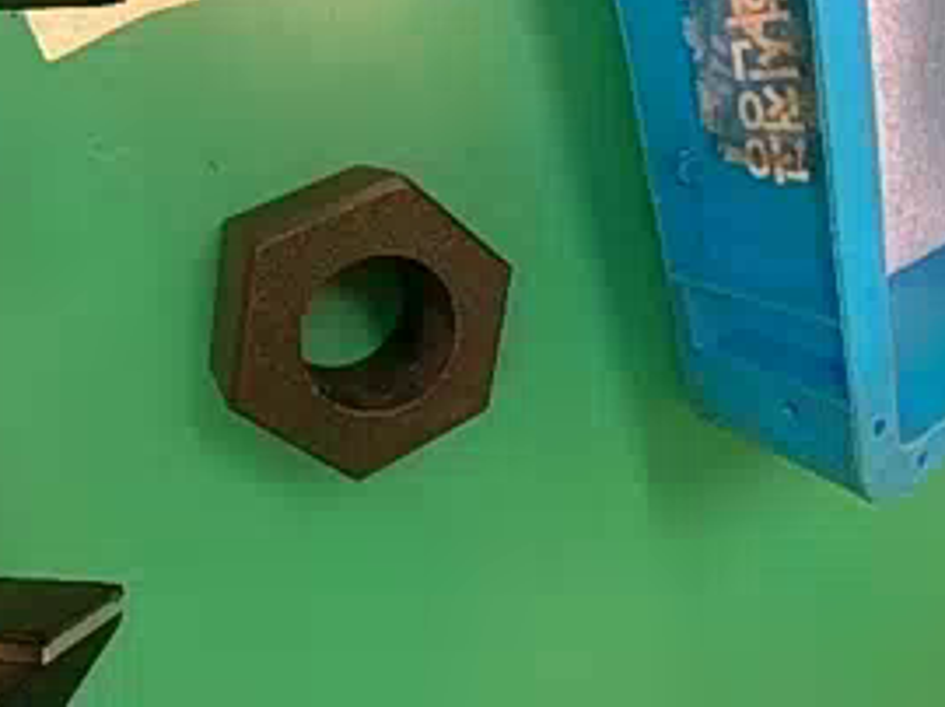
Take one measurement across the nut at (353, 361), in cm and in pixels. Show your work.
Real size ~ 9.4 cm
Edges: (341, 469), (375, 170)
Size in the image = sqrt((375 - 341)**2 + (469 - 170)**2) = 301 px
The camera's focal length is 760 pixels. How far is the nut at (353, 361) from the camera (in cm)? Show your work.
Depth = focal length * real size / size in the image = 760 * 9.4 / 301 = 23.7 cm
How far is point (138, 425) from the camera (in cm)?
25.6
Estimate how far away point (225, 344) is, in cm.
22.9
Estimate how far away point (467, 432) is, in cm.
31.5
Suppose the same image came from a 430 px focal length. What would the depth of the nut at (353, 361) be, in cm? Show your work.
Depth = focal length * real size / size in the image = 430 * 9.4 / 301 = 13.4 cm
